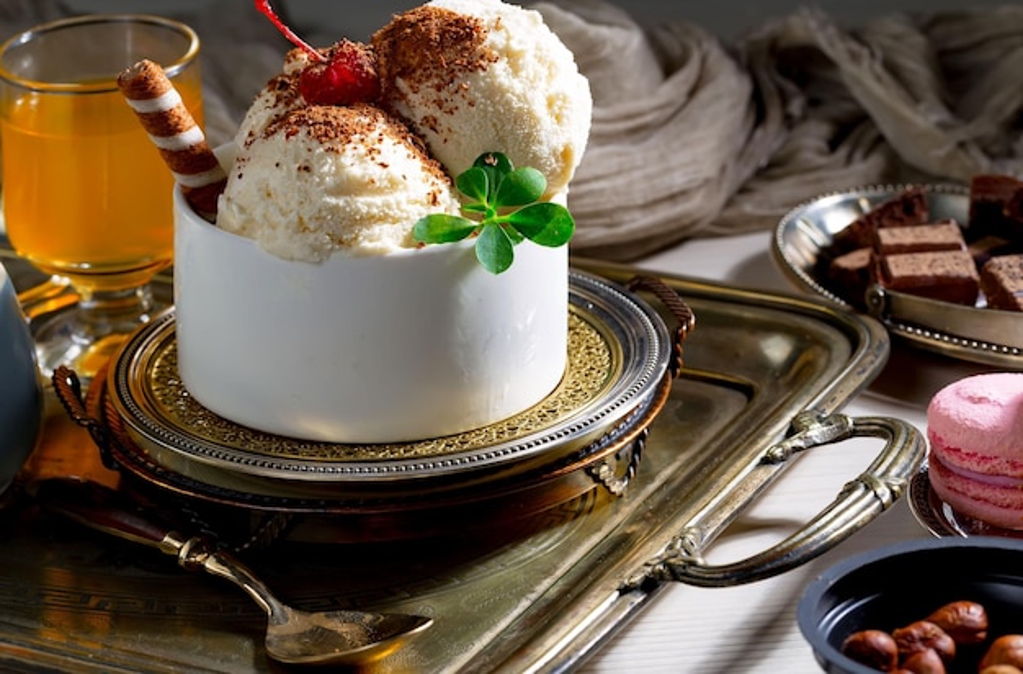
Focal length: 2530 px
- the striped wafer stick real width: 11 millimeters.
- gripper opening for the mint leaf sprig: 37 millimeters.
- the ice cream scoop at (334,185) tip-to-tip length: 54 millimeters.
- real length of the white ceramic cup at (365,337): 96 millimeters.
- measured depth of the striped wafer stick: 632 millimeters.
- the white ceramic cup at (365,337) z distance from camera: 615 millimeters.
